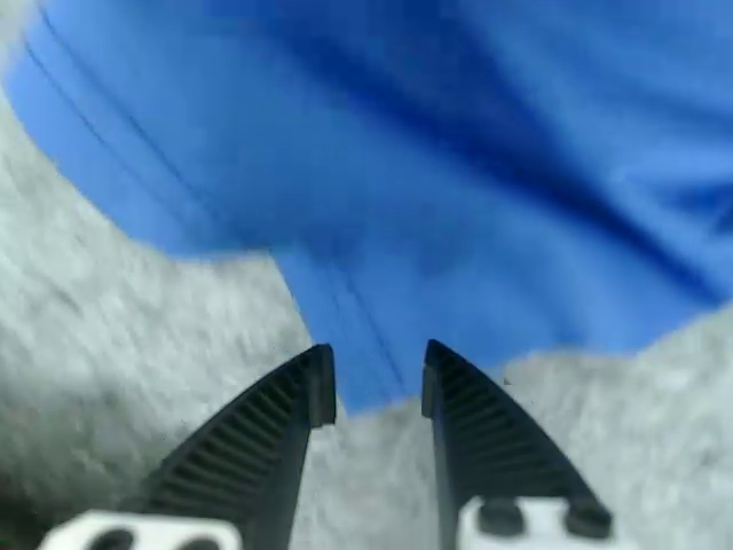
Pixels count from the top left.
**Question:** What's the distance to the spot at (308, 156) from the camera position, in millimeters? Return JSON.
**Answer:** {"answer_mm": 136}

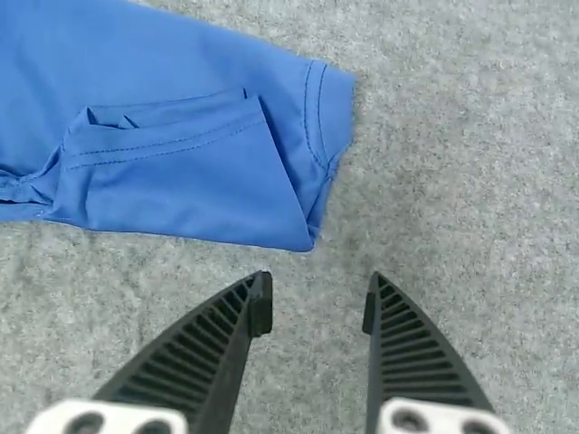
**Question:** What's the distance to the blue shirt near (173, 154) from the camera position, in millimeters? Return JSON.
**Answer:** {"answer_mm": 219}

